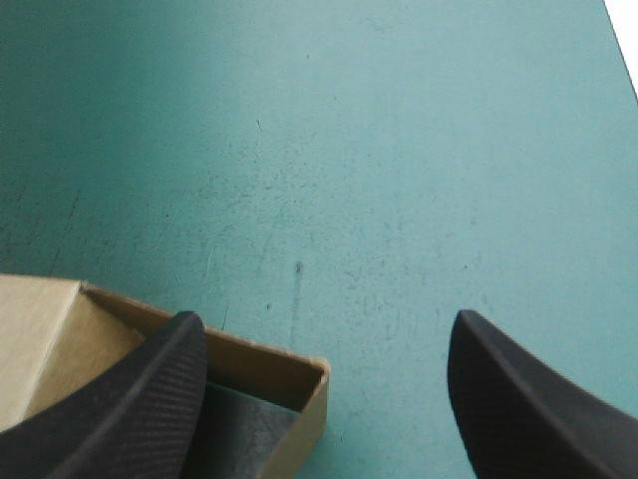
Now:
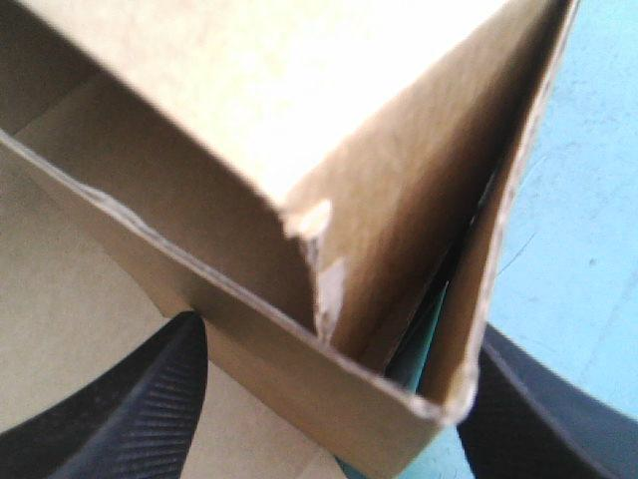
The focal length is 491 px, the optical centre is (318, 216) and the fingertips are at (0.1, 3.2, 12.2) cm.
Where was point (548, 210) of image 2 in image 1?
[230, 284]
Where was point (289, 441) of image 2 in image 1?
out of view
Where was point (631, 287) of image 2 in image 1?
[296, 310]
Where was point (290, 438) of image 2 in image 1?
out of view
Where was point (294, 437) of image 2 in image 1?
out of view
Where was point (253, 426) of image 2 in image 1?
out of view
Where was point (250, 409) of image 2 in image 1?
out of view
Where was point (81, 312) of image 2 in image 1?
out of view
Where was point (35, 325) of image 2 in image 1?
out of view
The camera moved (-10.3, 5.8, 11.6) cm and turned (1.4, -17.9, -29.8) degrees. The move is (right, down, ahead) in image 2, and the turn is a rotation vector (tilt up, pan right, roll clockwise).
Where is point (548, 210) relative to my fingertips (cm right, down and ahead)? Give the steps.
In image 1: (230, 284)
Lens distortion: small
With the camera's turn undone = (230, 284) rotated by (-1.4, 17.9, 29.8) degrees = (353, 281)
Disparity in x = 353 − 548 = -195 px
Pixels from centre = 353 − 318 = 35 px
Depth = (focal length × move right − pixels from centre × move ahead) ÷ disparity = (491 × (-10.3) − 35 × 11.6) ÷ (-195) = (-5057.3 − 406) ÷ (-195) = -5463.3 ÷ (-195) = 28.0 cm
Right of the camera = (x − centre x) × depth ÷ focal length = (548 − 318) × 28.0 ÷ 491 = 13.1 cm
Down from the camera = (y − centre y) × depth ÷ focal length = (210 − 216) × 28.0 ÷ 491 = -0.3 cm
Offset = (right, down, depth) − fingertips = (13.1, -0.3, 28.0) − (0.1, 3.2, 12.2) = (13.0, -3.5, 15.8) cm
Is that point where the fingertips would close? no
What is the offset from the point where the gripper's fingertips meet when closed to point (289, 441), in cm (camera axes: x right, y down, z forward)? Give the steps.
In image 1: out of view, so can't triangulate
Estimated depth ≈ 22.7 cm
Right of the camera = (x − centre x) × depth ÷ focal length = (289 − 318) × 22.7 ÷ 491 = -1.3 cm
Down from the camera = (y − centre y) × depth ÷ focal length = (441 − 216) × 22.7 ÷ 491 = 10.4 cm
Offset = (right, down, depth) − fingertips = (-1.3, 10.4, 22.7) − (0.1, 3.2, 12.2) = (-1.4, 7.2, 10.5) cm
Is that point where the fingertips would close? no
